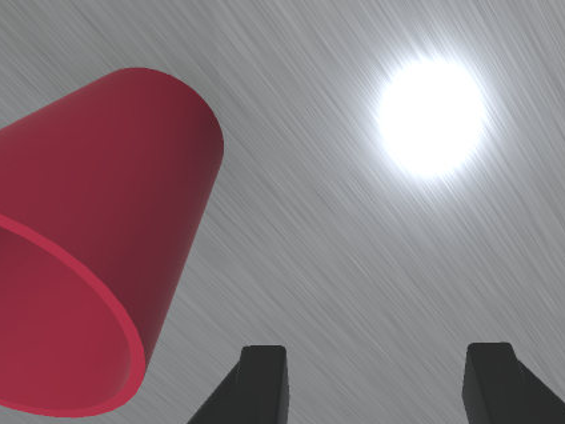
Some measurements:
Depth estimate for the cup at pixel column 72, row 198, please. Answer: 4.3 inches
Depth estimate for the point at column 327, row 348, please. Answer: 8.8 inches
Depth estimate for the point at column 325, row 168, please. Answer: 6.7 inches
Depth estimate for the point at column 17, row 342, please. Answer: 5.8 inches
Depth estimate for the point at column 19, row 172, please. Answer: 4.3 inches
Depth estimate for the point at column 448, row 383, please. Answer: 8.7 inches
